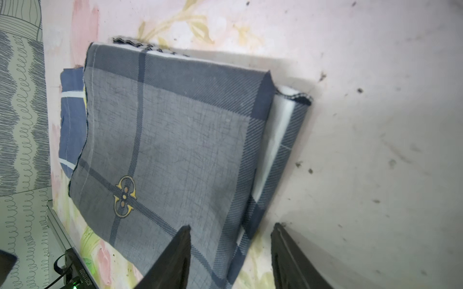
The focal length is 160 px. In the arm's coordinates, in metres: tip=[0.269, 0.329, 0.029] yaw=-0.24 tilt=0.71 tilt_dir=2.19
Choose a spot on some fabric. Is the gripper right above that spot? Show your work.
Fabric: at (179, 111)
Going straight down, the gripper lands at: (235, 229)
Offset right in the picture ≈ -0.043 m
Offset up in the picture ≈ 0.070 m
Picture right, in the arm's axes = (cos(yaw), sin(yaw)) = (cos(-0.24), sin(-0.24)) = (0.971, -0.238)
Picture up, in the arm's axes = (-sin(yaw), cos(yaw)) = (0.238, 0.971)
Move = offset right · picture right + offset up · picture up = -0.043 · (0.971, -0.238) + 0.070 · (0.238, 0.971) = (-0.025, 0.078) m
New position = tip + move = (0.269, 0.329) + (-0.025, 0.078) = (0.244, 0.407) m
Distance to move = √((-0.025)² + 0.078²) = 0.082 m
Lined up (within 0.02 m)? 0.082 ≥ 0.02, so no
